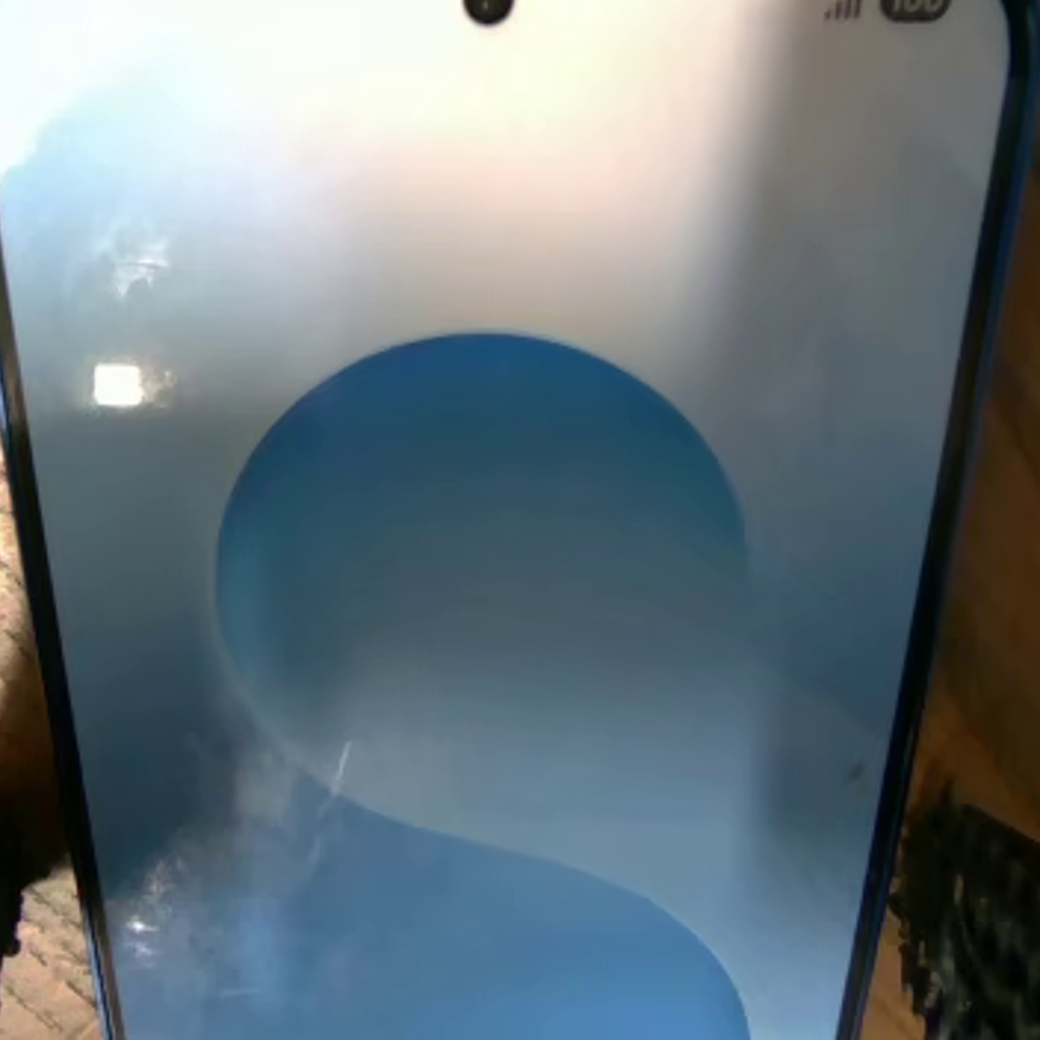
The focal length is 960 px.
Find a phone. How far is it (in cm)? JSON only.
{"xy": [491, 267], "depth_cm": 6.8}
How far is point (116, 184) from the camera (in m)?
0.066
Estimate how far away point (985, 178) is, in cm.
6.7
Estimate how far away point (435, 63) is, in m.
0.063
